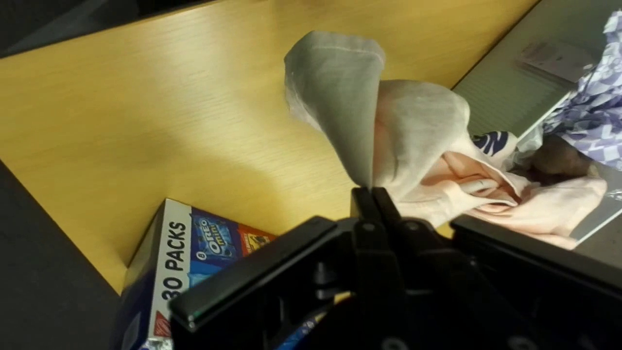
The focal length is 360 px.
In the actual world, the spot at pixel (x=288, y=326) is how far from the spot at pixel (x=297, y=141)?
43.5cm
checking depth order, the spot at pixel (x=35, y=55) or the spot at pixel (x=244, y=236) nearer the camera?
The spot at pixel (x=35, y=55)
Any idea how far the spot at pixel (x=244, y=236) is from the spot at pixel (x=37, y=282)?
137.8cm
Checking: how far is the spot at pixel (x=297, y=141) from my camera right now?
53.3cm
Give me the direct distance from the spot at pixel (x=35, y=55) to the spot at pixel (x=49, y=54).
1.4cm
